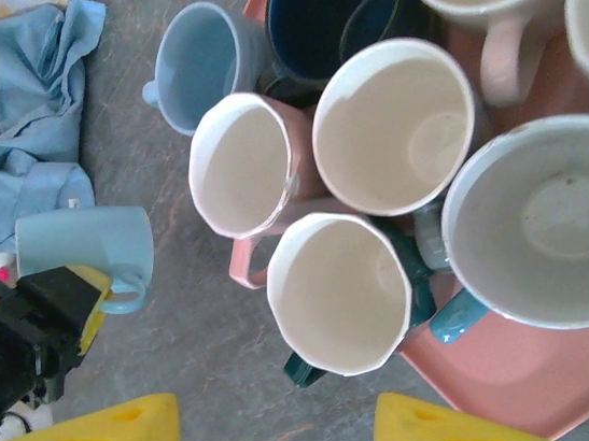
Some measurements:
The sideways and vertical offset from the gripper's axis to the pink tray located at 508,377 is 15 centimeters to the right and 12 centimeters down.
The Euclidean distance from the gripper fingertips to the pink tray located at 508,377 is 24 centimeters.
